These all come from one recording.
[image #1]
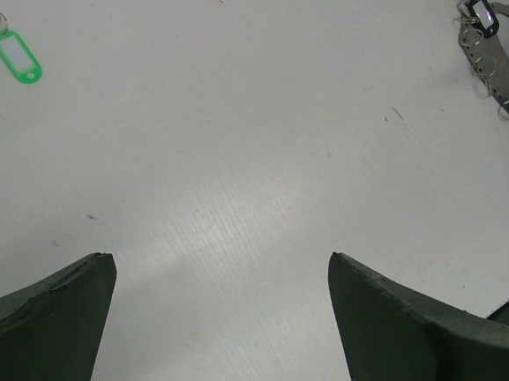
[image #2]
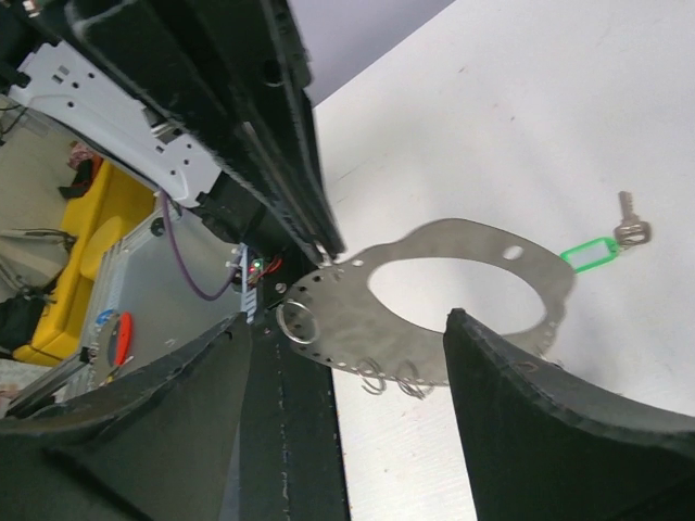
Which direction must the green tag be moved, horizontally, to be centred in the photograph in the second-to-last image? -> right
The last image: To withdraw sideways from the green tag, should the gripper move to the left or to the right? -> left
